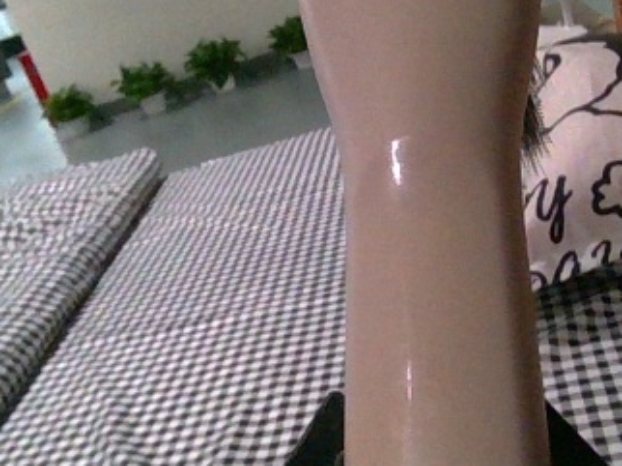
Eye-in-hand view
- Euclidean point <580, 347>–point <140, 381> (inches): 21.6
- closest between point <366, 393> and point <321, 343>: point <366, 393>
- depth separation point <427, 372> to point <580, 347> (inches): 25.3
- distance from camera to point <140, 381> (inches): 38.8
